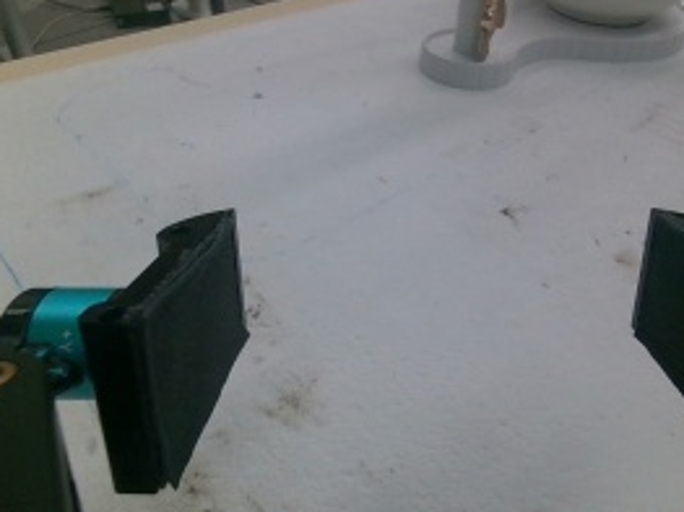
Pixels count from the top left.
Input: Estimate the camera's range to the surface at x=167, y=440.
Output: 77 mm from the camera.
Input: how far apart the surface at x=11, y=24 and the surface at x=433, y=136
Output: About 1588 mm.
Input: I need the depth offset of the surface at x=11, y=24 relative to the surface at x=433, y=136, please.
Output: That's about 1203 mm.
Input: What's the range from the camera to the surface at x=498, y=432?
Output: That's 161 mm.
